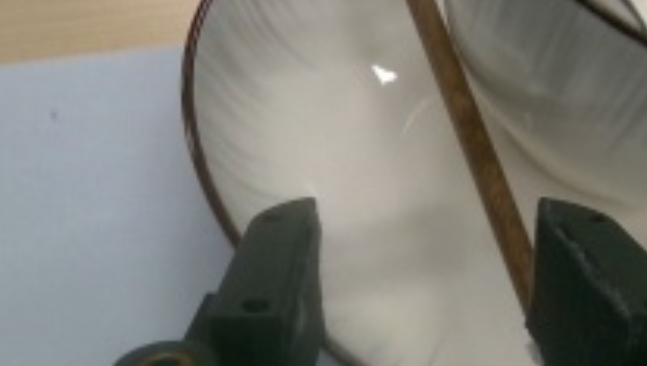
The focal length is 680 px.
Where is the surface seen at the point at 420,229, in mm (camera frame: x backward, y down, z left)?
(-162, 11, -23)

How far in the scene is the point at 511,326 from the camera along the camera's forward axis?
15.0 cm

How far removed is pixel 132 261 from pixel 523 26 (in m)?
0.10

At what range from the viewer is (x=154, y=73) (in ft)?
0.63

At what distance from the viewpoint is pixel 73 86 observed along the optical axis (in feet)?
0.61

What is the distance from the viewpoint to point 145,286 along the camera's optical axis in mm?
153

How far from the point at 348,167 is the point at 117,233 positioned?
57mm

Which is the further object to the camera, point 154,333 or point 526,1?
point 154,333

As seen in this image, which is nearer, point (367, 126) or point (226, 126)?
point (226, 126)

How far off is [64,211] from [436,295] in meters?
0.09

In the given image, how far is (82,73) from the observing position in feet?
0.62

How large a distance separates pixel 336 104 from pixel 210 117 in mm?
43

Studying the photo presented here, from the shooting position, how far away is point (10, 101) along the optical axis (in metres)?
0.18

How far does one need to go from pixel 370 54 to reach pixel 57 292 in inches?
4.07

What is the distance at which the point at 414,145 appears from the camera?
0.18 metres

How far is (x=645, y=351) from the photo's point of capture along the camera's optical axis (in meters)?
0.06

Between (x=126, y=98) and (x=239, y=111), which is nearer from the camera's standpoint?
(x=239, y=111)

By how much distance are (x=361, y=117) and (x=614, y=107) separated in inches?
2.90

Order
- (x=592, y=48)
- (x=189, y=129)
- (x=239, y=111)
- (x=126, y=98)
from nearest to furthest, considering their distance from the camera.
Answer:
1. (x=592, y=48)
2. (x=189, y=129)
3. (x=239, y=111)
4. (x=126, y=98)

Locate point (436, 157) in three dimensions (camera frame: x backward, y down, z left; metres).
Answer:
(-0.176, -0.006, -0.029)

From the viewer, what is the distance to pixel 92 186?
16.8 centimetres

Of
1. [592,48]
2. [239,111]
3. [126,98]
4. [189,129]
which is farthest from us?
[126,98]

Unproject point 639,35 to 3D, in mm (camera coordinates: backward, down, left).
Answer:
(-112, -25, -53)
